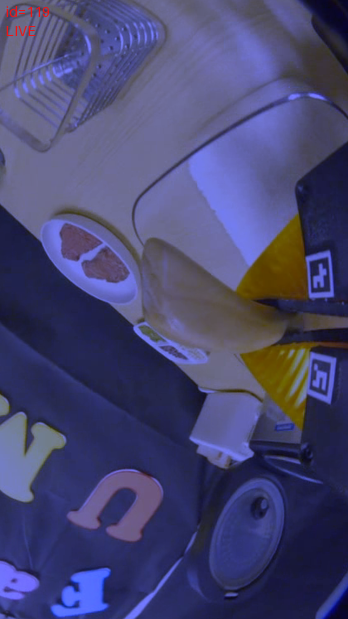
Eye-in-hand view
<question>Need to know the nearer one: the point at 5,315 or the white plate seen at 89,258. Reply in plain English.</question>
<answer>Out of the point at 5,315 and the white plate seen at 89,258, closest to the camera is the white plate seen at 89,258.</answer>
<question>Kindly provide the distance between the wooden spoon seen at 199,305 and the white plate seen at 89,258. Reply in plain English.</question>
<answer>In the real scene, the wooden spoon seen at 199,305 and the white plate seen at 89,258 are separated by 41 cm, point to point.</answer>
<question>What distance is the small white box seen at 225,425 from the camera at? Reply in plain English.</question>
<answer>Measured from the camera, the small white box seen at 225,425 is 58 cm away.</answer>
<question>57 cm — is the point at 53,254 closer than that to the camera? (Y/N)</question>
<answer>Y</answer>
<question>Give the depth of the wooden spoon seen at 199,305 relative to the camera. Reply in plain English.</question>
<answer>From the lens, the wooden spoon seen at 199,305 is about 9 cm away.</answer>
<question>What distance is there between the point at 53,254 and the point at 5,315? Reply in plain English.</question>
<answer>The point at 5,315 lies at a distance from the point at 53,254 of about 26 cm.</answer>
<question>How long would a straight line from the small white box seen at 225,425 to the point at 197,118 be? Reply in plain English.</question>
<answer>The vector from the small white box seen at 225,425 to the point at 197,118 has a length of 60 cm.</answer>
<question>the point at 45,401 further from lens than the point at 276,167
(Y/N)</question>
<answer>Y</answer>
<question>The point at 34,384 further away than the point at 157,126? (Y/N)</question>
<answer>Y</answer>
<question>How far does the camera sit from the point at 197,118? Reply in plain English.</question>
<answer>The distance from the camera to the point at 197,118 is 18 cm.</answer>
